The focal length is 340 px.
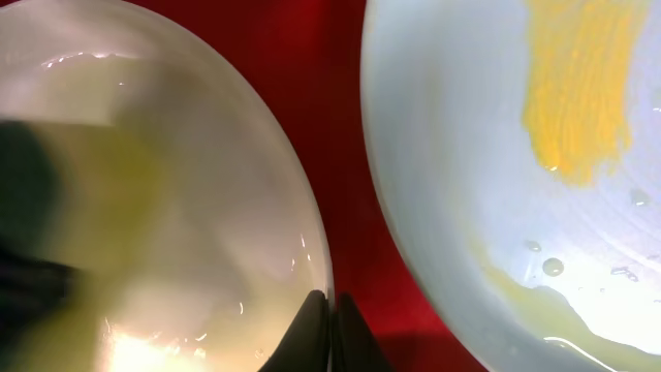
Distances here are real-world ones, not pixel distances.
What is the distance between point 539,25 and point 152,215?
13.8 cm

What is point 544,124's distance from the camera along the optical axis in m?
0.090

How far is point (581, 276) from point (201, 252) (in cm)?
12.0

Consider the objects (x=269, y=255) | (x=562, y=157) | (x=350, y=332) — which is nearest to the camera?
(x=350, y=332)

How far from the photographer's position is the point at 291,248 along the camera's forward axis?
0.114 meters

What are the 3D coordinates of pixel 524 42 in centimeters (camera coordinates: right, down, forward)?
(5.2, -3.7, 8.8)

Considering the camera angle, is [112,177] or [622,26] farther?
[112,177]

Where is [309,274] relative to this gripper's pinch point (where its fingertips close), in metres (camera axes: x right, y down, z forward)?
(-0.006, -0.005, 0.018)

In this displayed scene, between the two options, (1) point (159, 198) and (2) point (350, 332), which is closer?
(2) point (350, 332)

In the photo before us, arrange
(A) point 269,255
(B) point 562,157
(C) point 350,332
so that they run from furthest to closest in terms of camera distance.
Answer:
(A) point 269,255
(B) point 562,157
(C) point 350,332

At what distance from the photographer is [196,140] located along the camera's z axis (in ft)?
0.389

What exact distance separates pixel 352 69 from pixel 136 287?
0.115 m

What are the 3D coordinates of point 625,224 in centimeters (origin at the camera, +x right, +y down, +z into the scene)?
(7.9, 1.1, 8.8)

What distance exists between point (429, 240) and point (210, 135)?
8.0 cm

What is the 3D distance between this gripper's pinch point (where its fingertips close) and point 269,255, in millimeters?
31

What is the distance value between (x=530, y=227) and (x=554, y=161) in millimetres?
19

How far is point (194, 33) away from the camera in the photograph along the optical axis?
11.9 centimetres

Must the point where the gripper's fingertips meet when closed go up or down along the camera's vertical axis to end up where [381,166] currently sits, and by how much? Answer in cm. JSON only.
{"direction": "up", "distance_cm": 4.0}

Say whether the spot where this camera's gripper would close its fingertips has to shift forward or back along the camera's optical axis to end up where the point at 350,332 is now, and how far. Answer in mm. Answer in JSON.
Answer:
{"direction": "back", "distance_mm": 27}

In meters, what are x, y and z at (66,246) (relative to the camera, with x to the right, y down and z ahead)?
(-0.108, 0.025, 0.137)

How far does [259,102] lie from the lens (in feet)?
0.371

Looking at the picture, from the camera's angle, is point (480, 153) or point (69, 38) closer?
point (480, 153)

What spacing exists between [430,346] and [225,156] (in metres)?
0.092

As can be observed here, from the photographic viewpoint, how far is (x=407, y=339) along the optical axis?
0.106m

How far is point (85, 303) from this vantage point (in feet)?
0.443

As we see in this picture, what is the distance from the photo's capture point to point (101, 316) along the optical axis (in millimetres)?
134

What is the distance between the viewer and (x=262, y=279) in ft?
0.381
